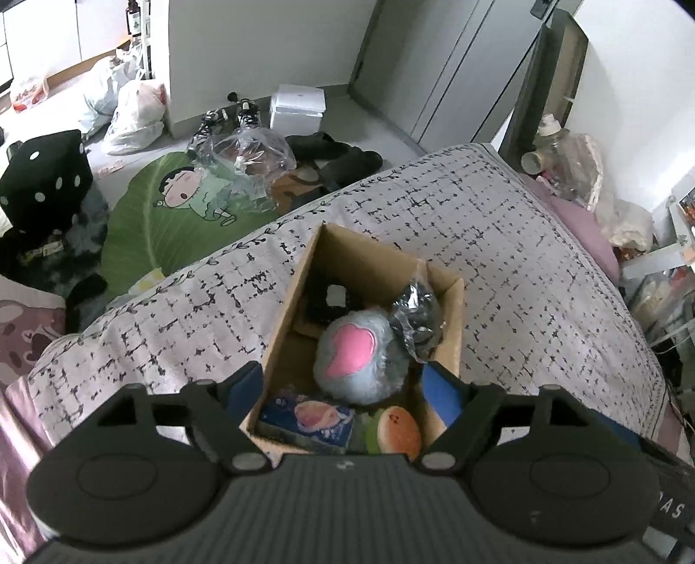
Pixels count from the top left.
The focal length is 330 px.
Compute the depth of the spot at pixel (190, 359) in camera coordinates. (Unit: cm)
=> 28.9 cm
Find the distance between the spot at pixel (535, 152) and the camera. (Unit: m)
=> 0.681 m
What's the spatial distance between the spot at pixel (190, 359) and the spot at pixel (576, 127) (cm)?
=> 120.9 cm
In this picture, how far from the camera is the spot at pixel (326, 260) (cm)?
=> 33.8 cm
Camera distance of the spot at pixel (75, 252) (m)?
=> 0.713 m
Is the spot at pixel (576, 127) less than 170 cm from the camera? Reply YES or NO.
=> YES
